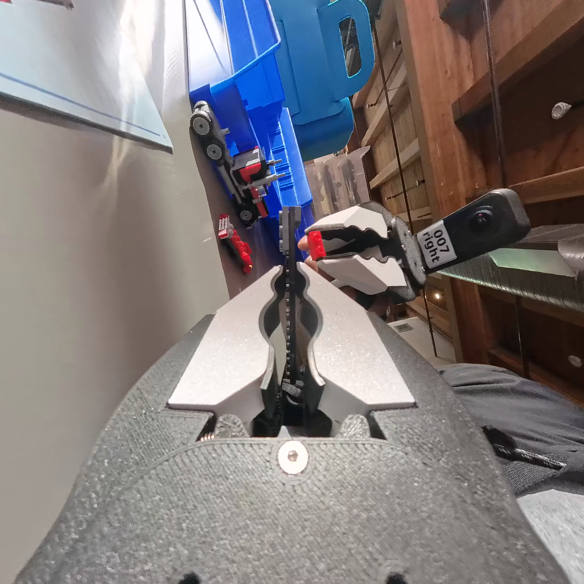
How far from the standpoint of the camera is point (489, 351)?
3842mm

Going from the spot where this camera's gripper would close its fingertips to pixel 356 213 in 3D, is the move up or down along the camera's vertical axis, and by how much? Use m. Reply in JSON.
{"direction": "up", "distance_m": 0.042}

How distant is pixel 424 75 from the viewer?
324.2 cm

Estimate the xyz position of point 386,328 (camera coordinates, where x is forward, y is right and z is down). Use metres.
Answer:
(0.088, 0.034, 0.013)

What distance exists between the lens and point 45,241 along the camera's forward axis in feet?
0.26

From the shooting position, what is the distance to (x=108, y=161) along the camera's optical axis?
4.62 inches

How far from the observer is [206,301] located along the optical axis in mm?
176

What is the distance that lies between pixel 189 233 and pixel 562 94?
12.273 feet

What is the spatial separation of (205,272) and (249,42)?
0.792 feet

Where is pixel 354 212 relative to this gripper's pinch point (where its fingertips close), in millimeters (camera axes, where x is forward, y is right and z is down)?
(28, 46, -42)

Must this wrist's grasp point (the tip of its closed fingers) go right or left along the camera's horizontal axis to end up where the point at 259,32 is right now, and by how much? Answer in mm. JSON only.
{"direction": "left", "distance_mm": 33}

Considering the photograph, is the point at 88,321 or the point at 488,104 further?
the point at 488,104

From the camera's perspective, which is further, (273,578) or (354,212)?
(354,212)

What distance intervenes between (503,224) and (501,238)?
0.01 m

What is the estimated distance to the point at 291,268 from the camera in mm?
137

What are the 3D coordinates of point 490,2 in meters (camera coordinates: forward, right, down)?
(2.694, 2.179, -3.179)

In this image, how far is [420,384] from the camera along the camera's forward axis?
0.07 meters

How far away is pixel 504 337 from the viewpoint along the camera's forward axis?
12.655 feet

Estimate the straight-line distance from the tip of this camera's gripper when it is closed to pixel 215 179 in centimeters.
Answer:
17.8

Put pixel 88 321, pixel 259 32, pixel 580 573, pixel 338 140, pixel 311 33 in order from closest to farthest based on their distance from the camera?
pixel 88 321 < pixel 580 573 < pixel 259 32 < pixel 311 33 < pixel 338 140

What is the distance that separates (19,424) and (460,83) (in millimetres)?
4790

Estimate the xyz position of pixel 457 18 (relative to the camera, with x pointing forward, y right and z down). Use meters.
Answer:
(3.073, 2.074, -3.436)

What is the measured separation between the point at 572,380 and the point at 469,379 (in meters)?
4.09

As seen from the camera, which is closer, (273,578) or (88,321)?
(273,578)

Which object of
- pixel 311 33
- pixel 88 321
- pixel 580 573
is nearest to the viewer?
pixel 88 321

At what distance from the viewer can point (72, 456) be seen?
0.07 meters

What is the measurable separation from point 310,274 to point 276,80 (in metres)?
0.55
